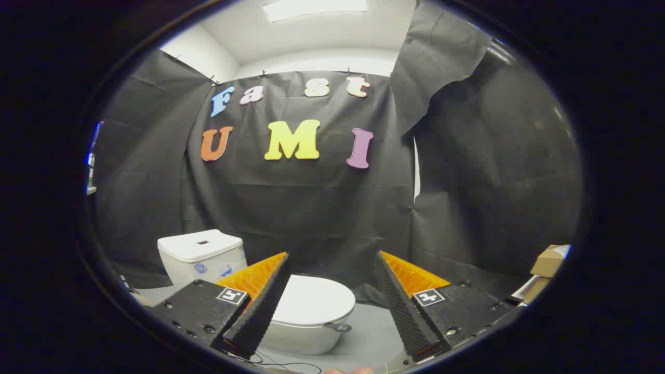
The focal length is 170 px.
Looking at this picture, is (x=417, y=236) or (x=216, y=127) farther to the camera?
(x=216, y=127)

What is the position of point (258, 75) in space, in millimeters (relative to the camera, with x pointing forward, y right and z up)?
(1069, -743, 1230)

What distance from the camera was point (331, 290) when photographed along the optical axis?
548 mm

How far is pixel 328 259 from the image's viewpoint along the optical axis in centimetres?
113.6

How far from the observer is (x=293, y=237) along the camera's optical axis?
3.710ft

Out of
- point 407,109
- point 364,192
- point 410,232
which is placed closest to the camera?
point 407,109

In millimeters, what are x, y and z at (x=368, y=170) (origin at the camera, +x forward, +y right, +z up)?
(1098, 205, 142)

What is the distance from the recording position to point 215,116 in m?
1.080

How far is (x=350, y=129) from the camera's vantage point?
42.64 inches

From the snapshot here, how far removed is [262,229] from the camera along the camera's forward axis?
3.716 feet

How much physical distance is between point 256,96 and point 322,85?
566 mm

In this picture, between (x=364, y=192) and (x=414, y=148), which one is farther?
(x=364, y=192)

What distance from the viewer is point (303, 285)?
56.9cm

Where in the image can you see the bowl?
(299, 337)

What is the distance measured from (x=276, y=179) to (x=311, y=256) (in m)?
0.691

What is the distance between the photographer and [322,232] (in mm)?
1128

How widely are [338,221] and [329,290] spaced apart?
616 millimetres

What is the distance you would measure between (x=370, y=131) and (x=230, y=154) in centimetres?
108.0
